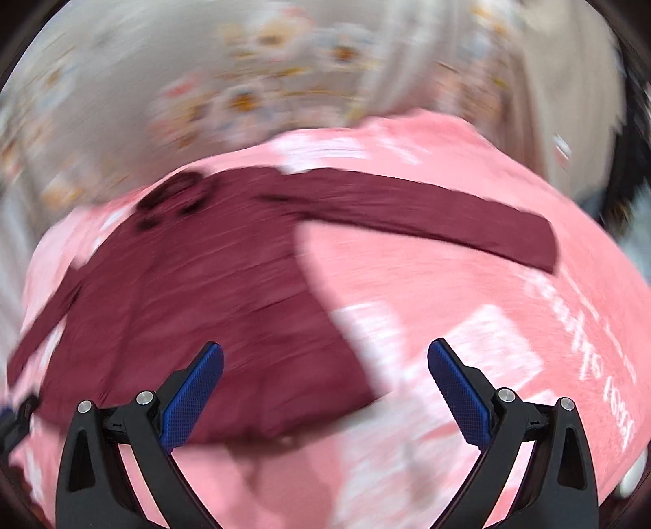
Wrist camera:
The distance from the camera to the spot at (495, 151) comes out to 460 mm.
In this photo, of the spot at (340, 319) and the spot at (308, 347), the more distant one is the spot at (340, 319).
The spot at (425, 124) appears at a camera distance of 611 mm.
The distance between the lens and the spot at (482, 309) is 202 mm.
In this photo, of the spot at (281, 237) and the spot at (334, 194), the one closer to the camera is the spot at (281, 237).
